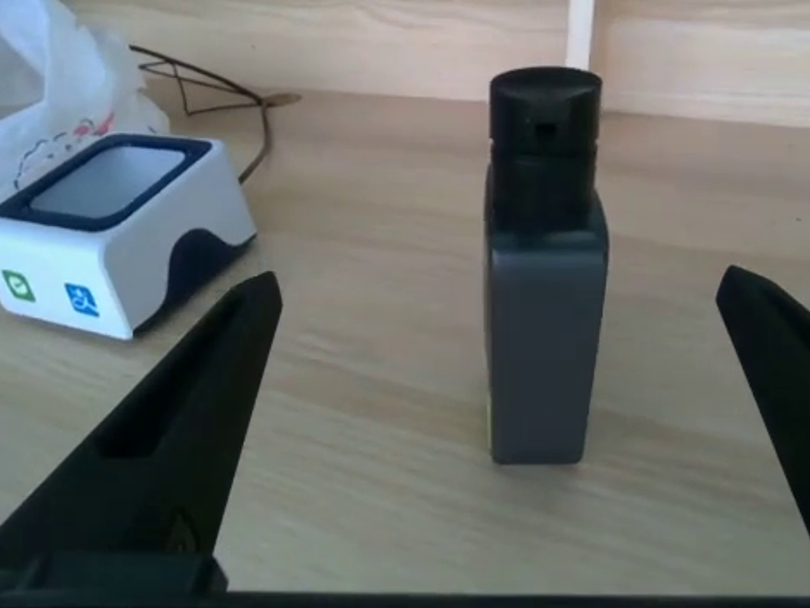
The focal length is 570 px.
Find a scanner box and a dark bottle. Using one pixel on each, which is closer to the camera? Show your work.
Scanner box: at (106, 242), depth ≈ 27.3 cm
Dark bottle: at (546, 240), depth ≈ 15.7 cm
Comparison: 15.7 < 27.3
Answer: dark bottle
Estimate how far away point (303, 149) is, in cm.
50.9
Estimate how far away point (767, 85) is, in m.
0.462
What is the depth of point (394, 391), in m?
0.267
